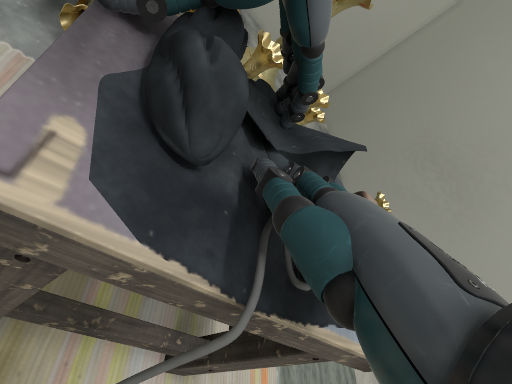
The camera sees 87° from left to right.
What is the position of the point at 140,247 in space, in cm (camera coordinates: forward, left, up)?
(10.6, 4.6, -2.2)

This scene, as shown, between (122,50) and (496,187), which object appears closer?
(122,50)

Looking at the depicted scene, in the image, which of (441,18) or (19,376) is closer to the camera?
(19,376)

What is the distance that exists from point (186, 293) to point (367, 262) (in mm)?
85

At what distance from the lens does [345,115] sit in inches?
66.80

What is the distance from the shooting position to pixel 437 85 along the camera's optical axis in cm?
134.5

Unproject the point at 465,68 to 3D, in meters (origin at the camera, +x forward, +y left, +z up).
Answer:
(1.282, -1.001, 0.590)

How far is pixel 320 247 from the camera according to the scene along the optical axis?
0.330ft

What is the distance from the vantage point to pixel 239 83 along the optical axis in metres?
0.135

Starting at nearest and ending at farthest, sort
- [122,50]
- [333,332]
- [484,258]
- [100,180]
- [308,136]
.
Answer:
[100,180] → [122,50] → [333,332] → [308,136] → [484,258]

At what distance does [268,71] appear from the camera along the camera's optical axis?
70.9 cm

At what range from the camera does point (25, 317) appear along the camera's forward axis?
0.761 ft

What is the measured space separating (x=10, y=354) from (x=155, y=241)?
1.001 ft

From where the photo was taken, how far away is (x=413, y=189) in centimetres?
119.4

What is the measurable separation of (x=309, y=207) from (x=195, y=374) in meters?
0.373

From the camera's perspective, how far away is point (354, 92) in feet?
5.692

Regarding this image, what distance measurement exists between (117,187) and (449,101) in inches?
61.57

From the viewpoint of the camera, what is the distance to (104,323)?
10.26 inches

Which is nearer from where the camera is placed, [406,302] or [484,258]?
[406,302]

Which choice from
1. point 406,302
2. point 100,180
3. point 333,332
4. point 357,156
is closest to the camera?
point 406,302

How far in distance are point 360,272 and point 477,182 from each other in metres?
1.257

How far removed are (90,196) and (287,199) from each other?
0.267 feet

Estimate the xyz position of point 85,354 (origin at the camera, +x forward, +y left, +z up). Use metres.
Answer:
(0.321, 0.204, -0.194)
